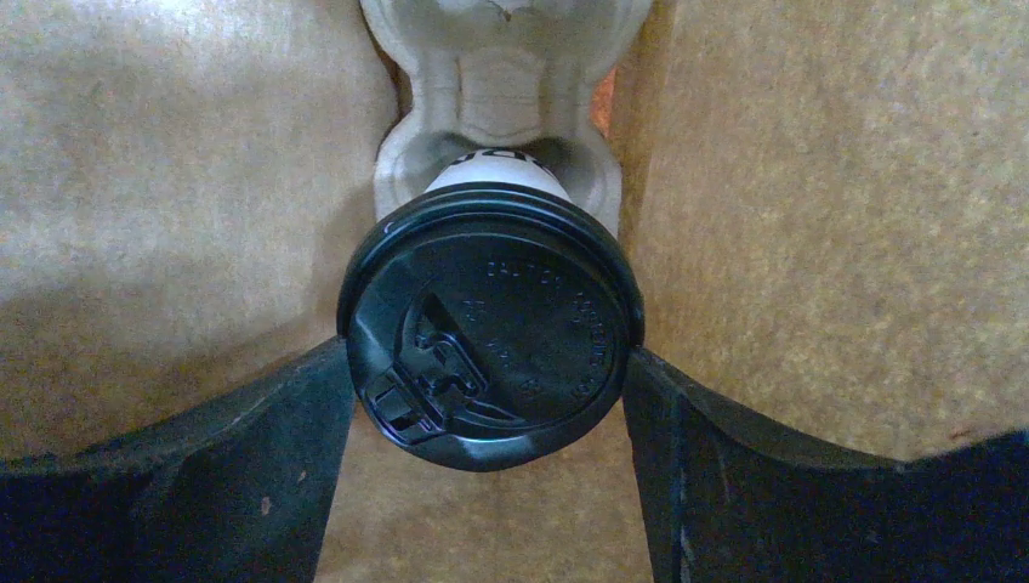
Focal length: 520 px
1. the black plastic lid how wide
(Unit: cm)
7.8 cm
